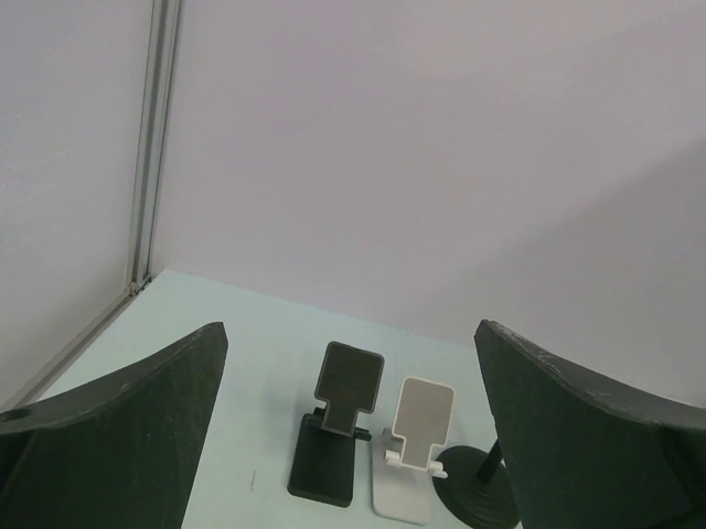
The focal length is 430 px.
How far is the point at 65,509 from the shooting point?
68mm

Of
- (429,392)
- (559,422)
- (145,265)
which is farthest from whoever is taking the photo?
(145,265)

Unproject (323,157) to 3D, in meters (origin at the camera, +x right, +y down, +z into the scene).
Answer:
(-0.053, -0.177, 0.688)

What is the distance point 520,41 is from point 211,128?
0.480 metres

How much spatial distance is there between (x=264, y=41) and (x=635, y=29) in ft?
1.763

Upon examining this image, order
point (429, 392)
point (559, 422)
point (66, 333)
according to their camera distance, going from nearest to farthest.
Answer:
1. point (559, 422)
2. point (429, 392)
3. point (66, 333)

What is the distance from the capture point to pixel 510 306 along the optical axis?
0.804 meters

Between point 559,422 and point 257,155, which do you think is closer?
point 559,422

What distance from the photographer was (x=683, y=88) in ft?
2.132

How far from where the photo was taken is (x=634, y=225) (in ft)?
2.426

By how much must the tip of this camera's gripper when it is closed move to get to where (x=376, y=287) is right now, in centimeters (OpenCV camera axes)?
(3.8, 1.7, 63.5)

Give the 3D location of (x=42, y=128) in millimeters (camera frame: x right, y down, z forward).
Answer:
(-320, -142, 434)

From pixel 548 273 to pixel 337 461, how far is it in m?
0.512

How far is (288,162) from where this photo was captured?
0.691m

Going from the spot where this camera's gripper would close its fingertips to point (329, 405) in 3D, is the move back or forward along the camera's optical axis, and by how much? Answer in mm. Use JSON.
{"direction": "forward", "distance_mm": 311}

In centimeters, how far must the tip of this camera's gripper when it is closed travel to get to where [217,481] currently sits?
37.4

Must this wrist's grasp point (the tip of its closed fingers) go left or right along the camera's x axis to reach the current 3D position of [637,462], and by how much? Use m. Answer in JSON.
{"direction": "right", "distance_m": 0.044}

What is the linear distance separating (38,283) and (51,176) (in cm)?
12.6

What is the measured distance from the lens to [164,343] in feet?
1.948

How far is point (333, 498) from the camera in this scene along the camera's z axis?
0.449 meters

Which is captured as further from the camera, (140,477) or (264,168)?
(264,168)

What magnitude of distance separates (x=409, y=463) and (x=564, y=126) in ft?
1.806

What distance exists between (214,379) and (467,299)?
0.707 m

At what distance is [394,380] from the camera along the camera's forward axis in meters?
0.673

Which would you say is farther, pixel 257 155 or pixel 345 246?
pixel 345 246

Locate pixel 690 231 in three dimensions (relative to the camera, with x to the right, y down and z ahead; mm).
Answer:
(582, -63, 745)

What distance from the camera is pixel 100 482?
75 mm
